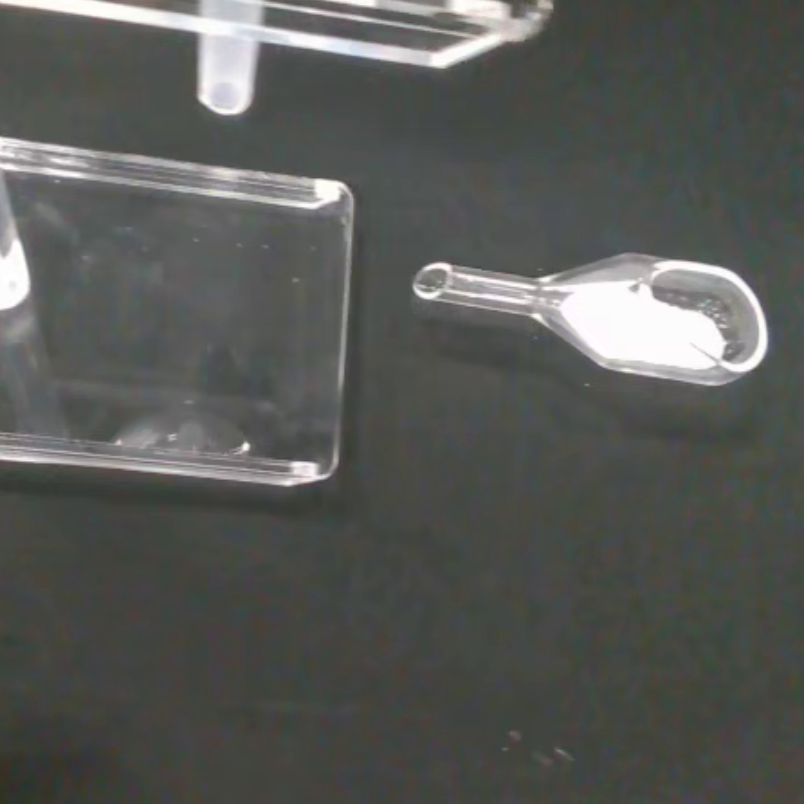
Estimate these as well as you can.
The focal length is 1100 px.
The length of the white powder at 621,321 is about 4.8 centimeters.
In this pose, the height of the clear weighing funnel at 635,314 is 2.6 centimeters.
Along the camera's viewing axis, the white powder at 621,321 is 32.8 centimeters out.
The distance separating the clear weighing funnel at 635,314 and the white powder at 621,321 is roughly 0.5 centimeters.
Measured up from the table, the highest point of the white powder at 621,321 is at 1.9 centimeters.
